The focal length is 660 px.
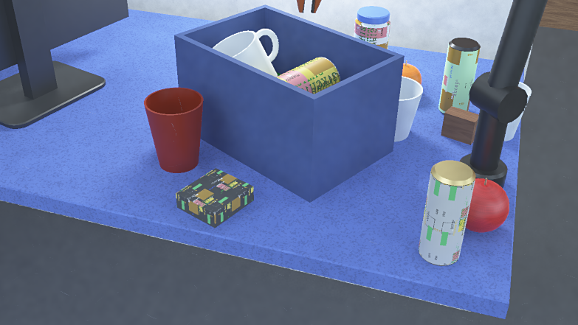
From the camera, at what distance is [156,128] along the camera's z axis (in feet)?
3.201

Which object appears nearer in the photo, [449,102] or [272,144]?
[272,144]

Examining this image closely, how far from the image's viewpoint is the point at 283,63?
117.5 cm

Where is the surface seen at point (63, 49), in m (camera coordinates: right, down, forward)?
(-0.479, -0.239, 1.401)

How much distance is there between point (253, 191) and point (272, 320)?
3.070ft

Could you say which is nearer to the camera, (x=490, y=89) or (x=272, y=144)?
(x=490, y=89)

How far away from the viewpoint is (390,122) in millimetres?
1041

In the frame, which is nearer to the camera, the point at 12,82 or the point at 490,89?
the point at 490,89

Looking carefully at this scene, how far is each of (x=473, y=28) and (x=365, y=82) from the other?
0.592m

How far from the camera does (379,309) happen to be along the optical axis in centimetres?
184.8

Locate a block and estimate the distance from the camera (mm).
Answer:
(460,125), 1100 mm

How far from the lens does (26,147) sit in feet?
3.538

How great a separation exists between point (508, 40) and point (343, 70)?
28.5 centimetres

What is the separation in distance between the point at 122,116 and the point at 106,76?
16.9 centimetres

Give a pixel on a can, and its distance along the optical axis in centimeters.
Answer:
(446, 212), 80.5 centimeters

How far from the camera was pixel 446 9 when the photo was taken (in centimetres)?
142.5

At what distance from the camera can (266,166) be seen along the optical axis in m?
1.005

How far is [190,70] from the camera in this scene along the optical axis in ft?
3.443

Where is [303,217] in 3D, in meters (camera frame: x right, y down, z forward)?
(0.020, 0.078, 0.935)

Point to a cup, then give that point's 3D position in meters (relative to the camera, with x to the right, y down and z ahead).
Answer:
[176,128], at (-0.165, -0.050, 0.967)
